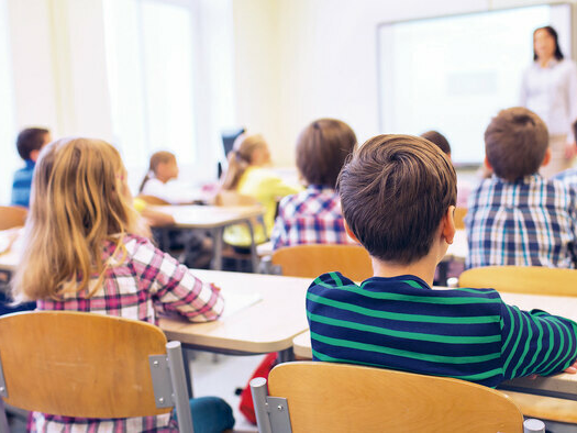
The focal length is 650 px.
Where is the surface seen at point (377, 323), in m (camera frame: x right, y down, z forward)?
(0.13, 0.16, 0.97)

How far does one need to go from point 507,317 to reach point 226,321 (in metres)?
0.81

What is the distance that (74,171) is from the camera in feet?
5.00

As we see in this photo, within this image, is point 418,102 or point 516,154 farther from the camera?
point 418,102

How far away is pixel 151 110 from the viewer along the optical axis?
5.78 m

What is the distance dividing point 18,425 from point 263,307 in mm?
1524

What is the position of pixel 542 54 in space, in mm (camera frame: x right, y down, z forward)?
(1943, -1241, 4863)

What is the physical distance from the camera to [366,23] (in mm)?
6229

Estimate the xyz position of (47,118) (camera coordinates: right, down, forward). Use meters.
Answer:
(-1.61, -0.66, 4.41)

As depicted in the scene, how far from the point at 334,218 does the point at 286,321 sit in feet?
2.69

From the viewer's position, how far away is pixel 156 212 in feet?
11.3

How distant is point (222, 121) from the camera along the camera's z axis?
6310 millimetres

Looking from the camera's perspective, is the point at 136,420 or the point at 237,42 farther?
the point at 237,42

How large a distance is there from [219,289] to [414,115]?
4.85 m

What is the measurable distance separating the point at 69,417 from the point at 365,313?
82cm

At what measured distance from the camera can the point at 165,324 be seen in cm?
161

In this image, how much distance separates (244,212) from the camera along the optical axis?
375 centimetres

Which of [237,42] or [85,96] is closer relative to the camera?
[85,96]

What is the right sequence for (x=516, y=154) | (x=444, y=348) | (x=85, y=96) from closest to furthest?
(x=444, y=348) < (x=516, y=154) < (x=85, y=96)

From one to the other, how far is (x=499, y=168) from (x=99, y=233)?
1.20 meters

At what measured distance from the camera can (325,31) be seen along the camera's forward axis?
21.1ft

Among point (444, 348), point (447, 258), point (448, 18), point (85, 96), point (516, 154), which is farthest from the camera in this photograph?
point (448, 18)

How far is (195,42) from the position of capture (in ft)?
20.5
